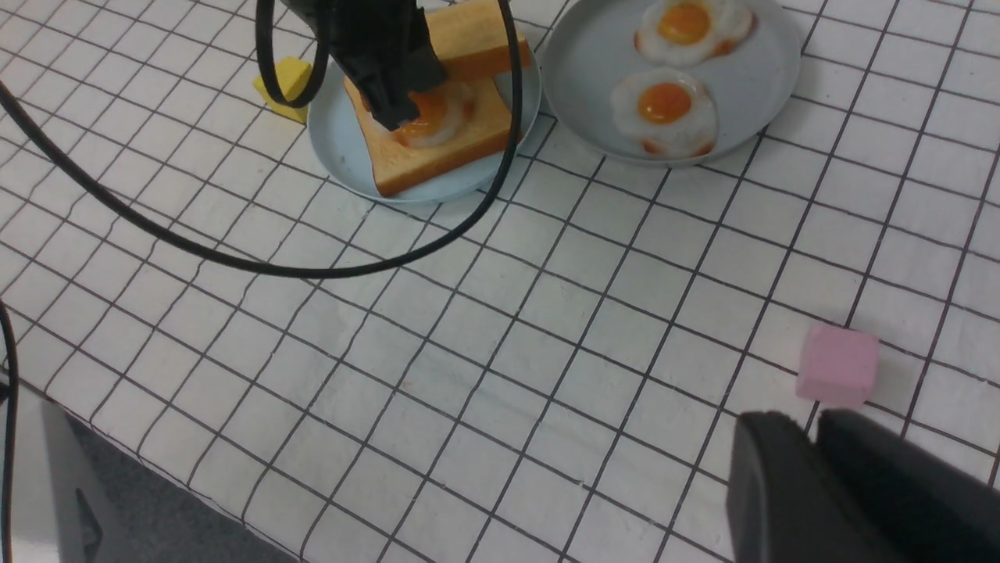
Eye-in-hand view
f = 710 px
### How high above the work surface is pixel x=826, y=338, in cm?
3.7 cm

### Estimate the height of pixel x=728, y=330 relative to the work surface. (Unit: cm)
0.0 cm

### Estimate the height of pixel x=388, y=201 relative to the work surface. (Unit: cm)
1.9 cm

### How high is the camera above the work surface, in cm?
43.4 cm

